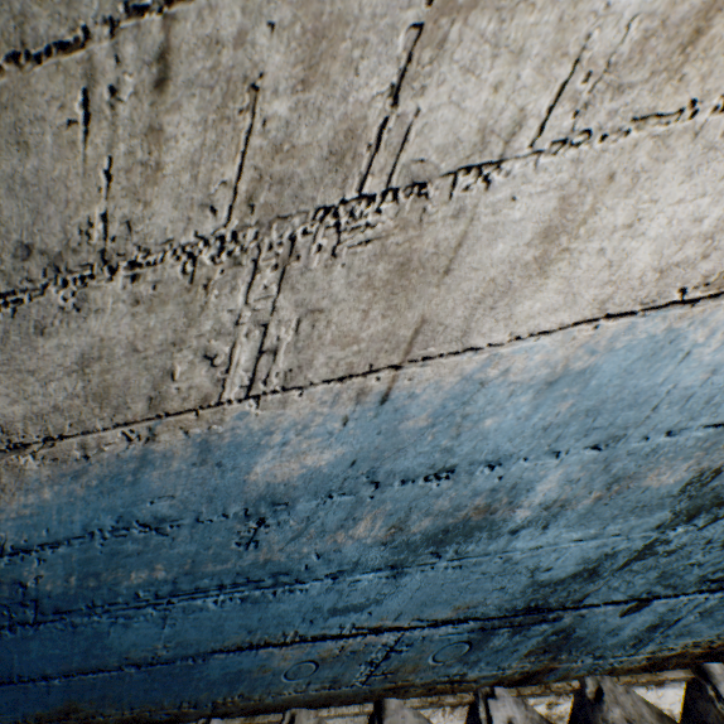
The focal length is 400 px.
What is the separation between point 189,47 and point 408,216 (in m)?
0.35

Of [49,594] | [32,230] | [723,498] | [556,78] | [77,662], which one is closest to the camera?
[556,78]

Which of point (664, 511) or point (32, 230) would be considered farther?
point (664, 511)

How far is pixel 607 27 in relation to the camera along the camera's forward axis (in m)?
0.50

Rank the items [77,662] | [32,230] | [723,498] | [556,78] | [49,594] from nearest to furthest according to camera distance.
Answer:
1. [556,78]
2. [32,230]
3. [723,498]
4. [49,594]
5. [77,662]

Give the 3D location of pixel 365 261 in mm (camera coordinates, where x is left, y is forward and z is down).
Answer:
(-4, 632, -156)

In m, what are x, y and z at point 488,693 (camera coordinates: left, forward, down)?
(-0.38, 1.21, 0.99)

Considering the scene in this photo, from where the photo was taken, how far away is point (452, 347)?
70cm

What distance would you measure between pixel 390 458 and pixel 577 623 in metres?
0.76

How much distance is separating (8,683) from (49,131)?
1.63m

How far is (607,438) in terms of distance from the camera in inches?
31.3

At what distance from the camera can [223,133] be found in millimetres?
544

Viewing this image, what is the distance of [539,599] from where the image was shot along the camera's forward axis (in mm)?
1027

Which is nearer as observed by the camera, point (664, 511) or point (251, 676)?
point (664, 511)

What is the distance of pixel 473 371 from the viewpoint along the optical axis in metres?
0.72

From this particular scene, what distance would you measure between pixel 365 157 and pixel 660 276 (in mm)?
495

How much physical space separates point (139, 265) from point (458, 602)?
1.05 m

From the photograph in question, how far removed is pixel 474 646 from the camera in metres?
1.12

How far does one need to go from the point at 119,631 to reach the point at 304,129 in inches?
52.3

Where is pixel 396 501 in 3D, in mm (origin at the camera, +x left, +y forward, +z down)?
(-74, 868, 300)

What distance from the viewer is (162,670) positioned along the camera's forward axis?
1.18 metres

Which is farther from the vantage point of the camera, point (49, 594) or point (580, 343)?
point (49, 594)

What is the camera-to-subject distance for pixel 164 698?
1256 mm
